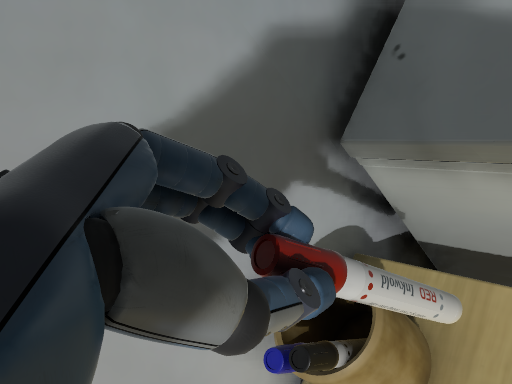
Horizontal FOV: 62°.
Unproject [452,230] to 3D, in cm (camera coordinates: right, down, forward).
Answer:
(19.9, 3.9, 43.3)

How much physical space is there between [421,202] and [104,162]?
0.371 meters

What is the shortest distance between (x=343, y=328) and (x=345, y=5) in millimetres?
304

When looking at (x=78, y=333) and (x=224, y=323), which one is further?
(x=224, y=323)

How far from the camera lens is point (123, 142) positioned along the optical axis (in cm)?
10.6

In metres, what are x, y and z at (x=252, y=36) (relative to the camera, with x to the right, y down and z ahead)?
(-0.003, -0.121, 0.331)

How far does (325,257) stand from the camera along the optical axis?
0.510ft

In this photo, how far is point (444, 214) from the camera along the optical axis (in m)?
0.412

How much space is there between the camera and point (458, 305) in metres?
0.221

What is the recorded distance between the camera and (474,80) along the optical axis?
329mm

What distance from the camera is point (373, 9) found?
445 mm

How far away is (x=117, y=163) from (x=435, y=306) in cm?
17.1

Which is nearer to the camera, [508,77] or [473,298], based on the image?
[508,77]

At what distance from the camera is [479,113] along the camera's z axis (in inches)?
12.19

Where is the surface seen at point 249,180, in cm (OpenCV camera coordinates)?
(-0.2, -0.4, 14.8)

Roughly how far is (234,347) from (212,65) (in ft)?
0.805

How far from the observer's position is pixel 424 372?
12.99 inches

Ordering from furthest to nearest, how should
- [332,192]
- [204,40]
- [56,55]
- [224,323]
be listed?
[332,192] → [204,40] → [56,55] → [224,323]

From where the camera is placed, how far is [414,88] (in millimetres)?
361

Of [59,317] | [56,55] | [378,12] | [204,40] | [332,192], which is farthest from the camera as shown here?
[378,12]

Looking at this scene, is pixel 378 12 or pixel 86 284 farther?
pixel 378 12

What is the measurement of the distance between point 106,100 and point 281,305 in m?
0.192

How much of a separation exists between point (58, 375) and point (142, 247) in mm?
25
